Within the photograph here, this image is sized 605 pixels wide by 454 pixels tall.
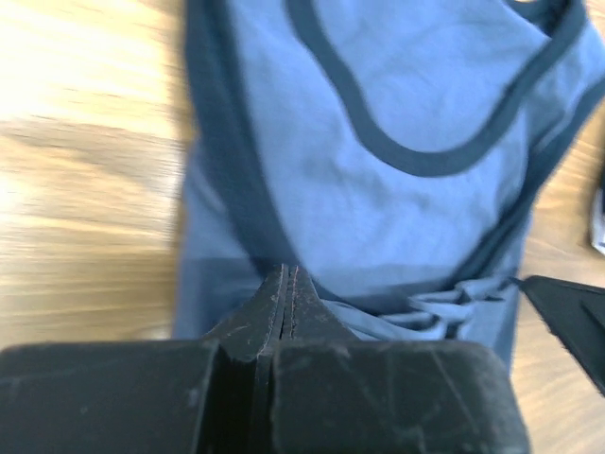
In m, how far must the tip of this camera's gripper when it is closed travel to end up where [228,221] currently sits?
0.033

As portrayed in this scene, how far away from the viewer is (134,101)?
0.442 ft

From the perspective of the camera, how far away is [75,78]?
4.89 inches

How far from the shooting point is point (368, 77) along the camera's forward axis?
0.185 meters

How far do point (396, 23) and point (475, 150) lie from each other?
97mm

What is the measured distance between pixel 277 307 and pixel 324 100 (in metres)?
0.103

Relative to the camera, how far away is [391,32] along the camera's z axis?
187 mm

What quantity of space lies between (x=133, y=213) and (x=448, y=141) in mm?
183

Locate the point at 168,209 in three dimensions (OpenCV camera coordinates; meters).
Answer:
(-0.054, -0.009, 0.147)

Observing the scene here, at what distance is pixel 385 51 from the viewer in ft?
0.615

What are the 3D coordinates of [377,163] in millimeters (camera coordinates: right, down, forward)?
(38, -36, 192)

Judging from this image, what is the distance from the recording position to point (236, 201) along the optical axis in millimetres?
152

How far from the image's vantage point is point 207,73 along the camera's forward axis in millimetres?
138

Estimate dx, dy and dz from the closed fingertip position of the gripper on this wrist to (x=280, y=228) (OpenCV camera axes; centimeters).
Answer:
(-0.5, -1.8, 1.3)

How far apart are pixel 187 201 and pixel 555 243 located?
1.048 feet

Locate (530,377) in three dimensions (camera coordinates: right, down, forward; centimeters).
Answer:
(20.6, 13.3, 33.4)

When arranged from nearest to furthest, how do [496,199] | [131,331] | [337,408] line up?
1. [337,408]
2. [131,331]
3. [496,199]

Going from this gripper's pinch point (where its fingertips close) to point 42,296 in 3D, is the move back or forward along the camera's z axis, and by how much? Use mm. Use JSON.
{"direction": "back", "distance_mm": 21}

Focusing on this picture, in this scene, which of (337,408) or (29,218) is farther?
(29,218)

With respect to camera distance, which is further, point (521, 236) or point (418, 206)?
point (521, 236)

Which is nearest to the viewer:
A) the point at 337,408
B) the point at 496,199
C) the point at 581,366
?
the point at 337,408

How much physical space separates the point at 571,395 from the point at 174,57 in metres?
0.481

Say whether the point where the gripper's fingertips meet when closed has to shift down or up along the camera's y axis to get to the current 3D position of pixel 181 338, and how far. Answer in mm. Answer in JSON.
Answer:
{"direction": "down", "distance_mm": 28}

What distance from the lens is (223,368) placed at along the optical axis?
0.134 ft

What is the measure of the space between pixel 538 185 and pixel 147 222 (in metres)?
0.248

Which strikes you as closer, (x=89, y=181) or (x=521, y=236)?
(x=89, y=181)

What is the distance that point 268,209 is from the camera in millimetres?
158
